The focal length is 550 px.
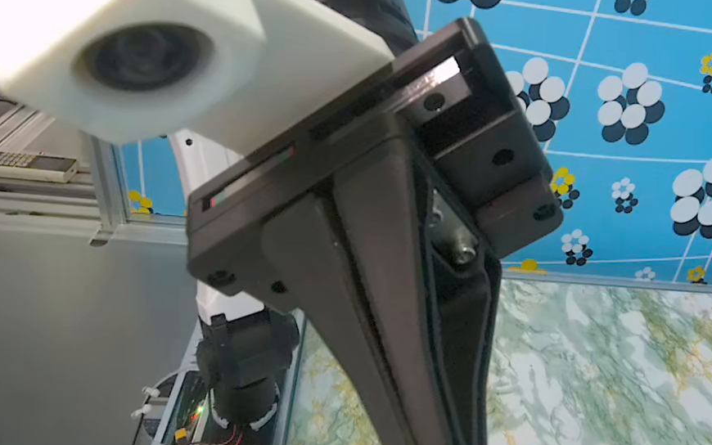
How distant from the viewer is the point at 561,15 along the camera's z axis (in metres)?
0.674

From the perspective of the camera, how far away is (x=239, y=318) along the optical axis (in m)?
0.529

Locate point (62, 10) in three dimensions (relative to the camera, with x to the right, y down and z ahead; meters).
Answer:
(-0.041, -0.029, 0.084)

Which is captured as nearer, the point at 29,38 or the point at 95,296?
the point at 29,38

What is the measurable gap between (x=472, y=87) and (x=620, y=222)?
0.810 meters

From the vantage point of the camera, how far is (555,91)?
729mm

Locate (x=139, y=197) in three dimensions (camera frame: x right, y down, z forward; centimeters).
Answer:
(-30.7, -3.5, 84.0)

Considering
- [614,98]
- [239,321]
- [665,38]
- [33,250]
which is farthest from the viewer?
[33,250]

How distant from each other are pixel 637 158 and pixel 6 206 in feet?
3.023

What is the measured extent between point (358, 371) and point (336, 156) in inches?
1.99

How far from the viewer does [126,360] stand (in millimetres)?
659

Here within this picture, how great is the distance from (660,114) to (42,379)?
0.831 meters

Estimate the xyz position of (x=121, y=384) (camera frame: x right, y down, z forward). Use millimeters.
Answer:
(-250, 164, 635)

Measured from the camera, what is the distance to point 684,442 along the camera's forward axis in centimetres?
62.2

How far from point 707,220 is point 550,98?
0.355 meters

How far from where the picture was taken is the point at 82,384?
63.2cm

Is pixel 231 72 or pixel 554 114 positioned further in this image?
pixel 554 114

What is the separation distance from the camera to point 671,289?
33.31 inches

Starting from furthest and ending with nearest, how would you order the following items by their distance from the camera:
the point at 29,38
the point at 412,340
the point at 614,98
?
the point at 614,98 → the point at 412,340 → the point at 29,38

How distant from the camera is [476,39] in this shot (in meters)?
0.138

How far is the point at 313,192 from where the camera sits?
0.471 feet

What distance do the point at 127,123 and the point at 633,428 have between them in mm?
696

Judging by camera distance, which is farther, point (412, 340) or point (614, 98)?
point (614, 98)
